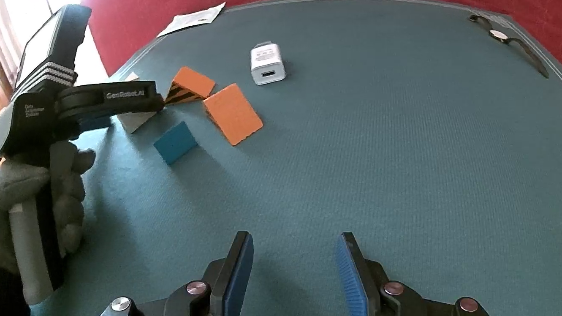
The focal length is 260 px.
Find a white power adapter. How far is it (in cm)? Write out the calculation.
Pixel: (267, 67)
Edge pixels: (250, 66), (281, 59)
Size in the image = √((281 − 250)² + (66 − 59)²) = 32 px
True size ≈ 2.8 cm
Distance = focal length × true size / size in the image = 260 × 2.8 / 32 = 22.8 cm
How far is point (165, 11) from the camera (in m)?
0.534
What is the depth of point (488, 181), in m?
0.132
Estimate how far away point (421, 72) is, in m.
0.216
